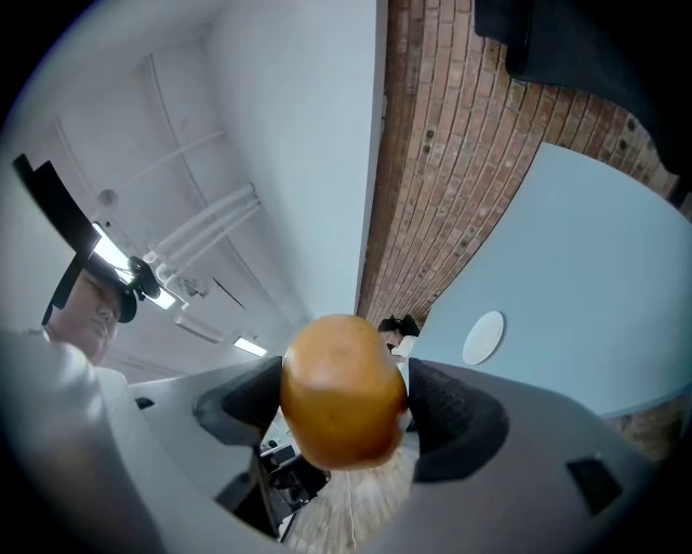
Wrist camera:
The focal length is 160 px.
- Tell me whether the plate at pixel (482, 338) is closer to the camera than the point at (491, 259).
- Yes.
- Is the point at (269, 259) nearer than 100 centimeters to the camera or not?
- No.
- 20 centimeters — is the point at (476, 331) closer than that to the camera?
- No.
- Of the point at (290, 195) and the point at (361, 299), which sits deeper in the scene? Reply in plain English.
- Comparing the point at (361, 299) and the point at (290, 195), the more distant object is the point at (361, 299).
